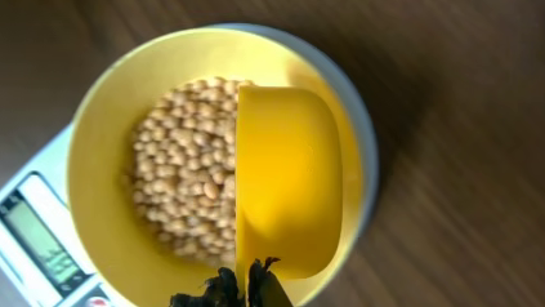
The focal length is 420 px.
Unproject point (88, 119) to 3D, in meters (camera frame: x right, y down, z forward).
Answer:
(-0.075, -0.014, 0.164)

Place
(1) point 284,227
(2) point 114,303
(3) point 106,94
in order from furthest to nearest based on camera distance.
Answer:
(2) point 114,303 → (3) point 106,94 → (1) point 284,227

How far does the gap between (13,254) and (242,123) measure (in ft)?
0.649

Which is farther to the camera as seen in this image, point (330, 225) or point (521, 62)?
point (521, 62)

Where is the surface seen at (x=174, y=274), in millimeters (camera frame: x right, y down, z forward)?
(-45, 55, 187)

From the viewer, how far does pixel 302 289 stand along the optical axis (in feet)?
0.539

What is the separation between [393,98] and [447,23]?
0.050 metres

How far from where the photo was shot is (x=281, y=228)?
0.109 m

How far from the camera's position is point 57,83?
0.244m

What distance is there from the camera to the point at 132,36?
0.243m

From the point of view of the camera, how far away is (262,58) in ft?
0.554

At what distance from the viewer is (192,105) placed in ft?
0.632

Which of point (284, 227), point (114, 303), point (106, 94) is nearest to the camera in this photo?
point (284, 227)

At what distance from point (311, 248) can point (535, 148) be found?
0.616 feet

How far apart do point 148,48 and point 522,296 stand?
0.237m

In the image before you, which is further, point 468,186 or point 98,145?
point 468,186

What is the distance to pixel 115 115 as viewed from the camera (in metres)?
0.176

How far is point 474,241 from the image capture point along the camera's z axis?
24.4 centimetres

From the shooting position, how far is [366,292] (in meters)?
0.245

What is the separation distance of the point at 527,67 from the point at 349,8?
10.1cm

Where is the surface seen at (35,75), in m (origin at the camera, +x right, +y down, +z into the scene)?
(-0.146, -0.048, 0.243)

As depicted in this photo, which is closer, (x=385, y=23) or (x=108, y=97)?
(x=108, y=97)

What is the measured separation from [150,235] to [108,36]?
126mm
